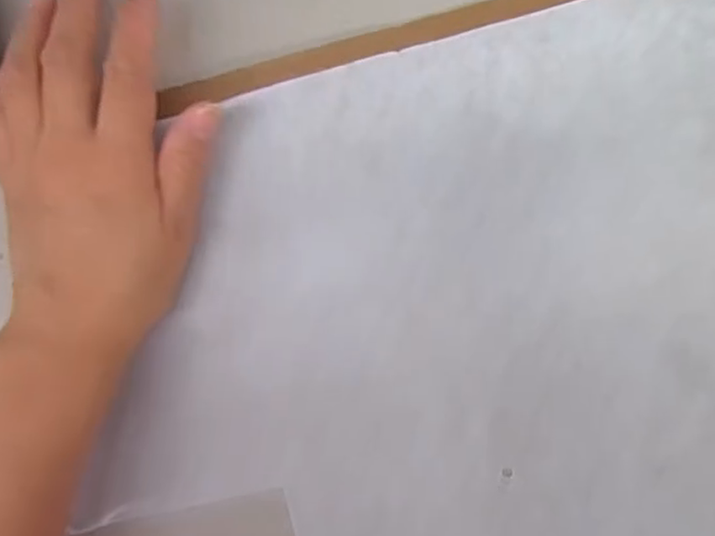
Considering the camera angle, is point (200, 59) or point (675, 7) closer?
point (675, 7)

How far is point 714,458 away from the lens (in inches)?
10.32

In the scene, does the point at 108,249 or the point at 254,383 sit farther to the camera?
the point at 254,383

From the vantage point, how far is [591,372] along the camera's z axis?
270 mm

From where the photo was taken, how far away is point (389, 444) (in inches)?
11.56

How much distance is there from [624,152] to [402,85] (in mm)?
102

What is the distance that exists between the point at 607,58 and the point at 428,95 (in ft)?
0.261

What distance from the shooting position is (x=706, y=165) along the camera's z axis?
9.92 inches

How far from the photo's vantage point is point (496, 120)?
0.272 m

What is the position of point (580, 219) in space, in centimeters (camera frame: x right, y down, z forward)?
(9.9, -2.2, 26.8)

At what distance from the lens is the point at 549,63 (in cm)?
26.4

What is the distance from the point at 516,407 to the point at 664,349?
0.069 m

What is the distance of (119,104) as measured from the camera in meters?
0.269

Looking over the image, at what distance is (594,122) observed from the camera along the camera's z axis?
26.2cm

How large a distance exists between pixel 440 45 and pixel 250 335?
0.158 meters

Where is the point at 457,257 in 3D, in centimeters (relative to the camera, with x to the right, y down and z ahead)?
(4.6, -0.5, 28.2)

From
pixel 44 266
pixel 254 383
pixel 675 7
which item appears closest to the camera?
pixel 675 7

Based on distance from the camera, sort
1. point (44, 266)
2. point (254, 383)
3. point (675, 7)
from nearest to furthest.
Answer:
point (675, 7) < point (44, 266) < point (254, 383)

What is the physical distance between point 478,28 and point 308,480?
219 mm

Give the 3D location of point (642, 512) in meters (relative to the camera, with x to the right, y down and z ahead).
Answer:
(0.124, 0.105, 0.267)

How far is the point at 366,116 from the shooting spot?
28.3 cm

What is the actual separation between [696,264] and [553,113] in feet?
0.295
